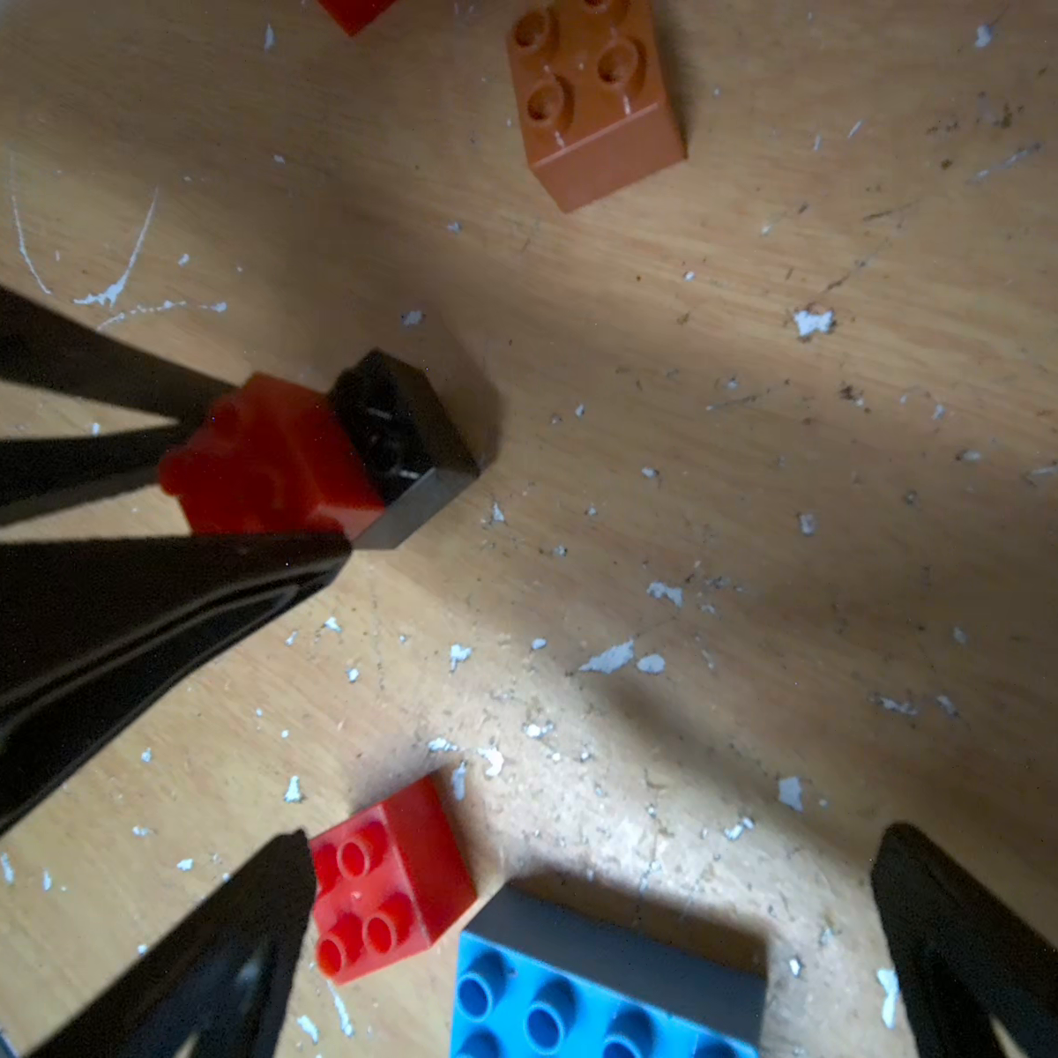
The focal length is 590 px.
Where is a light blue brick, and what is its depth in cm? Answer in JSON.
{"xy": [570, 986], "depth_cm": 11.9}
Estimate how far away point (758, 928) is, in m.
0.12
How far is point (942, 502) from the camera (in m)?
0.11
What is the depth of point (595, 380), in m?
0.14
